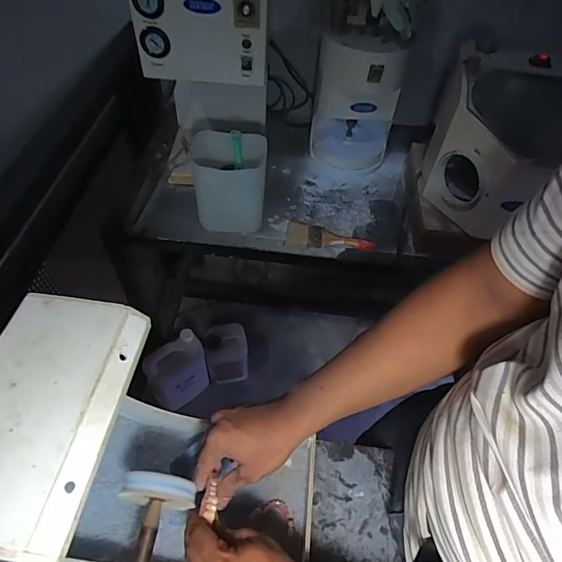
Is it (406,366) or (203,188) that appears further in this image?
(203,188)

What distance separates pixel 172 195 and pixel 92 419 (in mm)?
716

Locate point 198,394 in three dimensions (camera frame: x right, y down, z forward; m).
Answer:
(-0.277, 0.380, 1.338)

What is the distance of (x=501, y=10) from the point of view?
98.8cm

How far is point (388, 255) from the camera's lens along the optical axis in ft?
2.900

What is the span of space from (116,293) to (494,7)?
1185 millimetres

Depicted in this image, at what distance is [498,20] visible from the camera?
1003 millimetres

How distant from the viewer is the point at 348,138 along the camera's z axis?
107.7 cm

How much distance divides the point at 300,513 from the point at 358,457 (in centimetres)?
11.9

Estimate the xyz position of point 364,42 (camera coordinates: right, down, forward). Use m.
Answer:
(0.185, -0.524, 0.882)

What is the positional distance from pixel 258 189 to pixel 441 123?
16.87 inches

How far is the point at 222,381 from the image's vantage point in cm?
139.5

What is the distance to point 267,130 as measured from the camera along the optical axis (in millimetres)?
1146

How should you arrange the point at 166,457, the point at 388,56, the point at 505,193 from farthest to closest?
1. the point at 388,56
2. the point at 505,193
3. the point at 166,457

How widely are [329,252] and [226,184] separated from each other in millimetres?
264

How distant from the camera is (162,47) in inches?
29.44

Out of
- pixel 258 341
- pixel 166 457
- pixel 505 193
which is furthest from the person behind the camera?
pixel 258 341

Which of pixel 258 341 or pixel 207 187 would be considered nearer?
pixel 207 187

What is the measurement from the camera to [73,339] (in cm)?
33.4

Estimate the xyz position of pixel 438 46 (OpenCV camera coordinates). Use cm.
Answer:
(37.2, -55.6, 95.0)

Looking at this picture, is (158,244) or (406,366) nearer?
(406,366)

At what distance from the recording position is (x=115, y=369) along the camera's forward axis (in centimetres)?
32.7

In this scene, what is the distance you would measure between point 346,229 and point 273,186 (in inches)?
9.03
